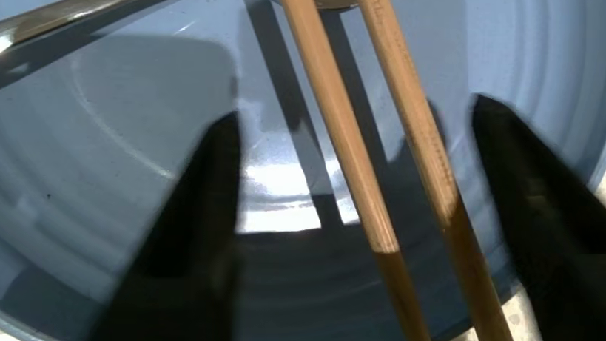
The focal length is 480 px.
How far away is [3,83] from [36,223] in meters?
0.040

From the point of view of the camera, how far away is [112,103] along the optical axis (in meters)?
0.142

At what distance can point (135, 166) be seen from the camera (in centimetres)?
14.3

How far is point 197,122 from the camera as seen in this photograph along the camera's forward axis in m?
0.146

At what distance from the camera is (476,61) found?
0.155m

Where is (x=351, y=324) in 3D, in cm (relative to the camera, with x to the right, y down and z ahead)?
(1.4, 4.4, 14.0)

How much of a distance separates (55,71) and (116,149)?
2.8 cm

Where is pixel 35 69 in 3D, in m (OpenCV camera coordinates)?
(-0.076, -0.029, 0.138)

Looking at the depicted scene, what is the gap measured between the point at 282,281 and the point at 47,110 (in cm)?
8.3

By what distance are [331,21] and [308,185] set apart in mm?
52

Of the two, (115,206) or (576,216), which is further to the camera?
(115,206)

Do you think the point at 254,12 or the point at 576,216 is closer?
the point at 576,216

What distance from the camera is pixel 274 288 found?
0.482ft

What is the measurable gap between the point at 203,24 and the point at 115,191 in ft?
0.183

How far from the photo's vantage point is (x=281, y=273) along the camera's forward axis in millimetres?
148

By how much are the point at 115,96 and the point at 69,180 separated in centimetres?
2.7

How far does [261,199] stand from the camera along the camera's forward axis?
0.490 ft

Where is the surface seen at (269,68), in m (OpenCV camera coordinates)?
(-0.010, -0.032, 0.149)

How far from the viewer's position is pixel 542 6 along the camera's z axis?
150mm

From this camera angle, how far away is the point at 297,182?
0.151m
